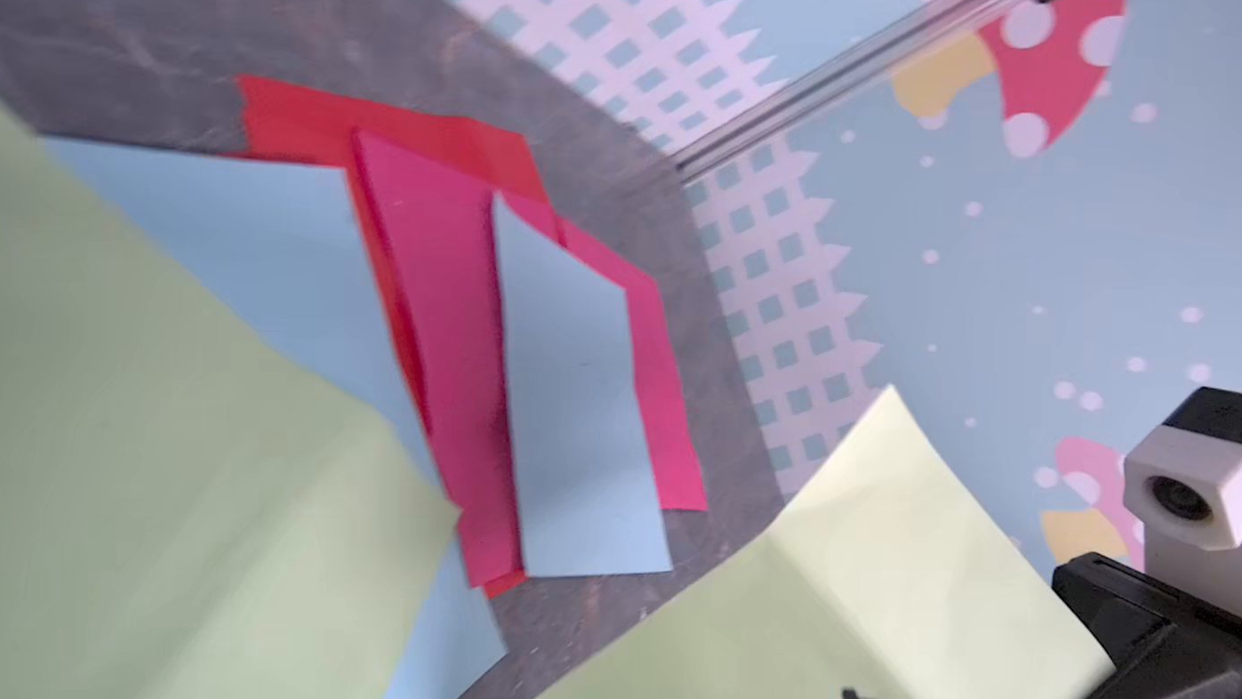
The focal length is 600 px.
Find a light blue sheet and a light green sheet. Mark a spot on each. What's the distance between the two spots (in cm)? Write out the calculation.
Light blue sheet: pixel (588, 508), depth ≈ 35.9 cm
Light green sheet: pixel (126, 538), depth ≈ 16.4 cm
Difference in the image plane ≈ 10.6 cm
Depth difference = 35.9 − 16.4 = 19.5 cm
Straight-line distance = √(difference in the image plane² + depth difference²) = √(10.6² + 19.5²) = 22.2 cm
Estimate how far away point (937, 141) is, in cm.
70.0
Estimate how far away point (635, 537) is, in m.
0.396
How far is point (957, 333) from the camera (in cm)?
70.3
